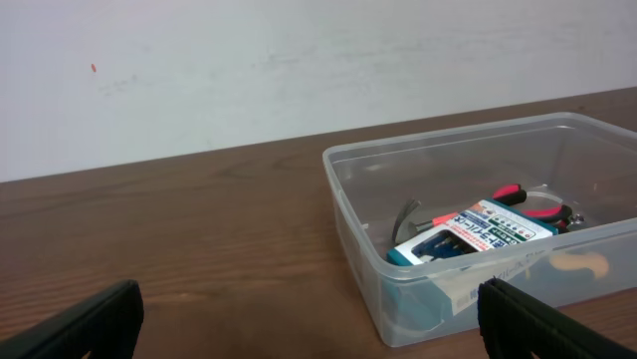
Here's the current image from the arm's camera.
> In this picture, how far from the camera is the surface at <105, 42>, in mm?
479 millimeters
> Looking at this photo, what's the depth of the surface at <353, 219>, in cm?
24.3 centimeters
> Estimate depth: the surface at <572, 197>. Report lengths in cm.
38.4 centimeters
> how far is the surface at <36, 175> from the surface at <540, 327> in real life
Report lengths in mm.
727 millimeters
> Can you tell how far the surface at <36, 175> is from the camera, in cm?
55.4 centimeters
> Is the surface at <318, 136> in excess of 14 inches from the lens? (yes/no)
Yes
